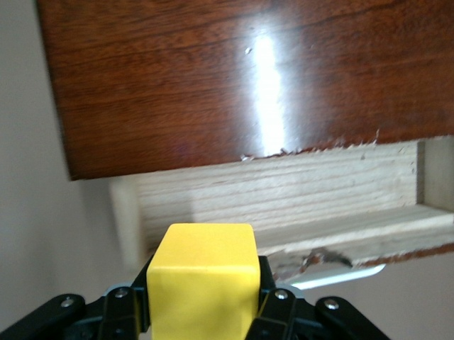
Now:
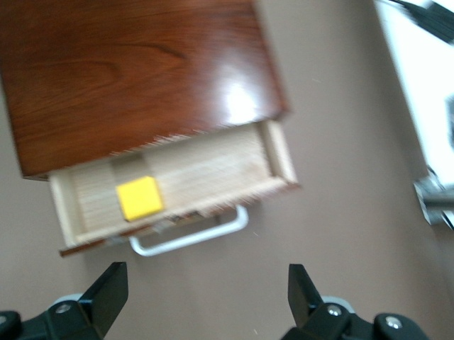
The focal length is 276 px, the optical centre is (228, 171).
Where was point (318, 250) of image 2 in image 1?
[403, 275]
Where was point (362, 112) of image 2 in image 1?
out of view
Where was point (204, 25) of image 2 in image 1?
out of view
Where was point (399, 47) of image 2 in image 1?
out of view
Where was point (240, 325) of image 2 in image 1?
out of view
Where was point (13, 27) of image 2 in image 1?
out of view
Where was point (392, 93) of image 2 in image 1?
out of view
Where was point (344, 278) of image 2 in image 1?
[422, 308]
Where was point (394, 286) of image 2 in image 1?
out of view
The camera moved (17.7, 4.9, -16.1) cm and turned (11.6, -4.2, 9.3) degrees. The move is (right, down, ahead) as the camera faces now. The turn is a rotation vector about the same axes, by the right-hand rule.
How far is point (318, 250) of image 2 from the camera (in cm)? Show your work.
In image 1: (403, 275)
Lens distortion: small
With the camera's turn undone = (403, 275) rotated by (-11.6, 4.2, -9.3) degrees = (474, 315)
Parallax in x = 474 - 318 = 156 px
Pixels from centre = 474 - 228 = 246 px
Depth = (focal length × move right - pixels from centre × move ahead) / parallax = (276 × 17.7 - 246 × (-16.1)) / 156 = (4885.2 - (-3960.6)) / 156 = 8845.8 / 156 = 56.7 cm
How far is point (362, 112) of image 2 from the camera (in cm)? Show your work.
In image 1: out of view, so can't triangulate
Depth by eye ≈ 60.0 cm
